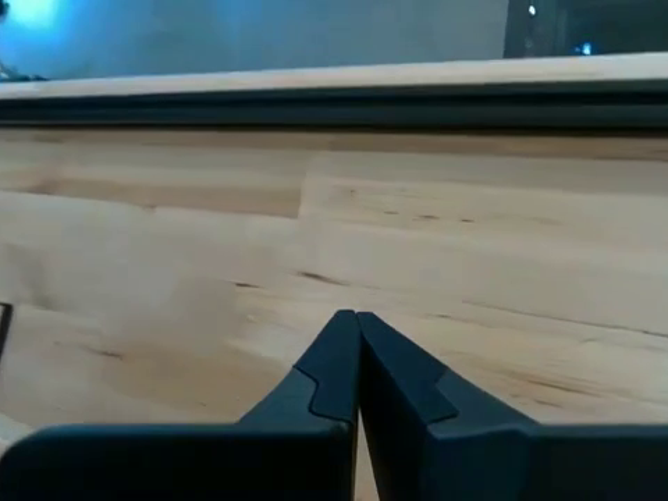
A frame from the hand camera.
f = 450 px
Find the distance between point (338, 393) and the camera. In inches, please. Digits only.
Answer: 2.6
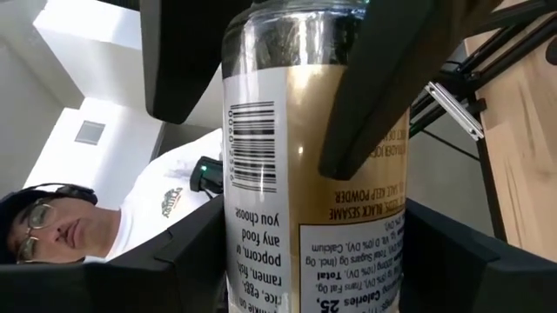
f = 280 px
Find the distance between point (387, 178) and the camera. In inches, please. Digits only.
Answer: 2.8
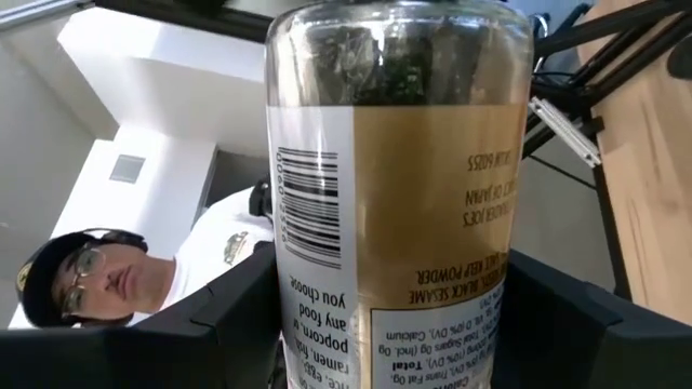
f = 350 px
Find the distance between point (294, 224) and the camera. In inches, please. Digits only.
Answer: 3.0
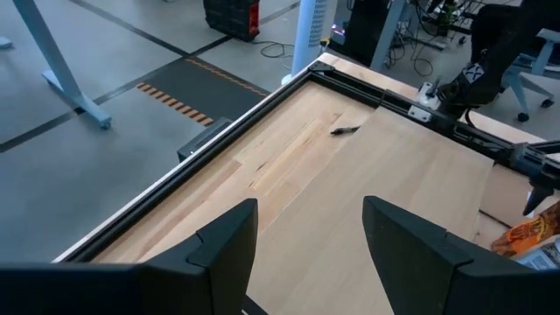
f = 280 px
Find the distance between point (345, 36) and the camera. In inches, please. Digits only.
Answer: 93.9
